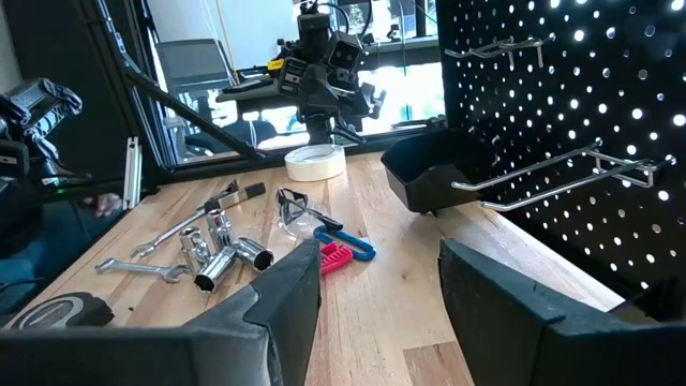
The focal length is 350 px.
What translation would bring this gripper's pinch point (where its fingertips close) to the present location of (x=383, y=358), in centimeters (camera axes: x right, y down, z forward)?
(1.6, 11.0, 16.4)

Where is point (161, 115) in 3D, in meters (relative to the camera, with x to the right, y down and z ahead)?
(-0.411, -0.176, 0.753)

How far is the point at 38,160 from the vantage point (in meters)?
0.704

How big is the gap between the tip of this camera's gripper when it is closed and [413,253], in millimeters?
300

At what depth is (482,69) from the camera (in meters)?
0.380

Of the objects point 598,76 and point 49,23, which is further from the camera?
point 49,23

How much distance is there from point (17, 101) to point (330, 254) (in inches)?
25.34

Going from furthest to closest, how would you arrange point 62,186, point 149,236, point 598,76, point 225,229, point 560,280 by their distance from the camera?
point 62,186 → point 149,236 → point 225,229 → point 560,280 → point 598,76

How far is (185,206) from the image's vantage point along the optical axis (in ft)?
2.018

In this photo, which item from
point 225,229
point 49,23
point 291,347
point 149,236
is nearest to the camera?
point 291,347

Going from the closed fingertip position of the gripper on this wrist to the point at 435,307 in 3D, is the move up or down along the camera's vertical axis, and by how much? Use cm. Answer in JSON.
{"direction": "down", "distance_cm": 8.3}

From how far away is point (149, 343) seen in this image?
0.035 meters

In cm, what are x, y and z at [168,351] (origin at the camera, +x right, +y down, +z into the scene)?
(-1.8, 1.6, 3.5)

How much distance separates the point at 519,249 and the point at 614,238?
0.113 m

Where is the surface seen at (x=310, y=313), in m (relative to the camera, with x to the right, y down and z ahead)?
(-0.010, 0.030, 0.089)

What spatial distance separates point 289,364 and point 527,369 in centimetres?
4.6

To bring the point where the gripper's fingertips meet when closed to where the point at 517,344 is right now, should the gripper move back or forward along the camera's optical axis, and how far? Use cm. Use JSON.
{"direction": "back", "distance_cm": 4.4}

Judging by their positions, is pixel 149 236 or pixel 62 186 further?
pixel 62 186

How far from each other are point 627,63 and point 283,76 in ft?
1.393

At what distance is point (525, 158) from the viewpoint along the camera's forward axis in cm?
34.8

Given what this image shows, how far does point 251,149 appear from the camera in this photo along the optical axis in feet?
2.438

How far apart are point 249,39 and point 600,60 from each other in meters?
3.054

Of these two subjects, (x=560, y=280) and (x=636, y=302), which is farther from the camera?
(x=560, y=280)

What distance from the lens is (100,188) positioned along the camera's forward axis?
0.736 meters

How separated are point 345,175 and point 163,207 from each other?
1.101 feet

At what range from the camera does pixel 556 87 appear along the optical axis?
0.290 metres

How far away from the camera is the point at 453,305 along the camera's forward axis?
93 millimetres
